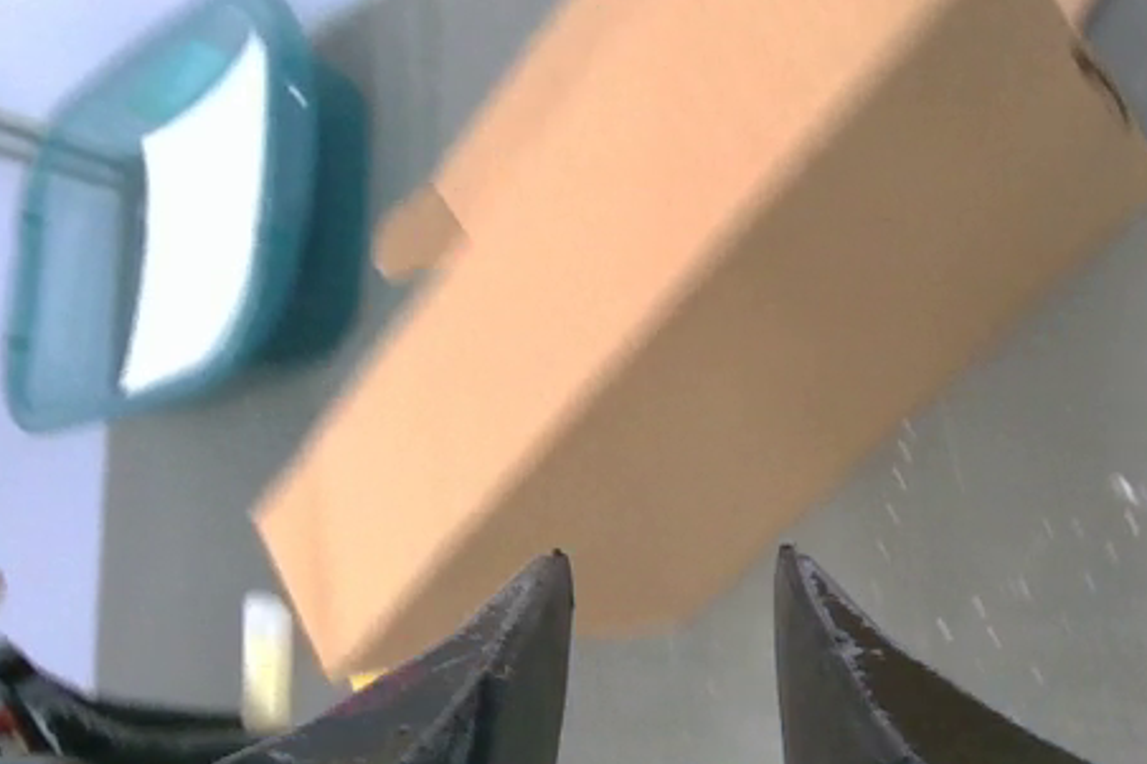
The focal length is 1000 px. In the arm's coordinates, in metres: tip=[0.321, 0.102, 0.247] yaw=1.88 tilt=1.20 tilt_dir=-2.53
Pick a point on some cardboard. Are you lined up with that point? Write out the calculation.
Cardboard: at (813, 138)
Where the gripper would land if lowered vertically: (1107, 626)
Error right in the image: about -0.004 m
Error up in the image: about 0.097 m
Image right, in the arm's axes = (cos(yaw), sin(yaw)) = (cos(1.88), sin(1.88)) = (-0.304, 0.953)
Image up, in the arm's axes = (-sin(yaw), cos(yaw)) = (-0.953, -0.304)
Move = error right * image right + error up * image up = -0.004 * (-0.304, 0.953) + 0.097 * (-0.953, -0.304) = (-0.091, -0.033) m
New position = tip + move = (0.321, 0.102) + (-0.091, -0.033) = (0.230, 0.069) m
Distance to move = sqrt((-0.091)^2 + (-0.033)^2) = 0.097 m
Lined up (within 0.02 m)? 0.097 >= 0.02, so no
